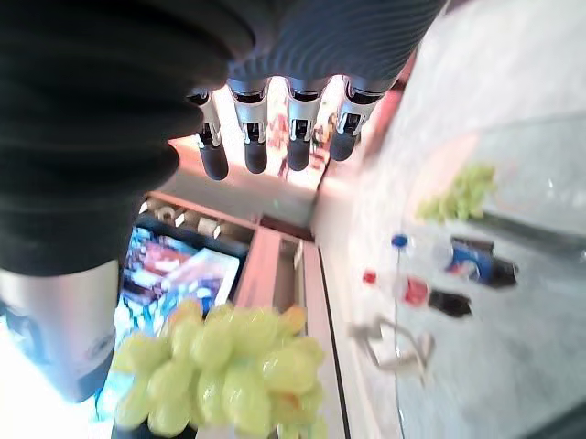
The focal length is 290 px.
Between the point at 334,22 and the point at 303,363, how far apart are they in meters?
0.13

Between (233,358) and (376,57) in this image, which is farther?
(233,358)

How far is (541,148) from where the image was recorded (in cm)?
56.6

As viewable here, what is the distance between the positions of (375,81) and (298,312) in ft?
0.40

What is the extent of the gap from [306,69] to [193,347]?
12.9cm

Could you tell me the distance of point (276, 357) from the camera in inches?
5.32

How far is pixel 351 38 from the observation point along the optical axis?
2.96 inches

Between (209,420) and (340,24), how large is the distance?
0.15 meters

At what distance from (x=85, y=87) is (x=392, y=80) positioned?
0.372 feet

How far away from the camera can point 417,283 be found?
23.38 inches

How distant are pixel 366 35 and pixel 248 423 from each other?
140mm

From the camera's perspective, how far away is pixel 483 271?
0.54m

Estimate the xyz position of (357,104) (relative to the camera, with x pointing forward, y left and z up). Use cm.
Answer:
(14.2, -3.8, 6.5)

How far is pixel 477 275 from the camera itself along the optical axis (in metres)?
0.54

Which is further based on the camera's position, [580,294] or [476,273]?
[476,273]

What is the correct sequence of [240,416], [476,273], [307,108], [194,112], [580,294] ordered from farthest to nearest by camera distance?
1. [476,273]
2. [580,294]
3. [307,108]
4. [240,416]
5. [194,112]

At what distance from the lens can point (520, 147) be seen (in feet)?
2.02

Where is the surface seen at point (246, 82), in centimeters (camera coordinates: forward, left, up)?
(10.7, 1.2, 5.7)

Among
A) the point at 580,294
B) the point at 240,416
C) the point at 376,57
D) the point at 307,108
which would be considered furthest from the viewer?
the point at 580,294

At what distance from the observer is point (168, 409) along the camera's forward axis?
13.2 cm

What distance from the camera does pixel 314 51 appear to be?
79 millimetres

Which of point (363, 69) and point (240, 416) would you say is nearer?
point (363, 69)

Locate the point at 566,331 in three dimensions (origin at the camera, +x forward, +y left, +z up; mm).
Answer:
(431, -432, -145)
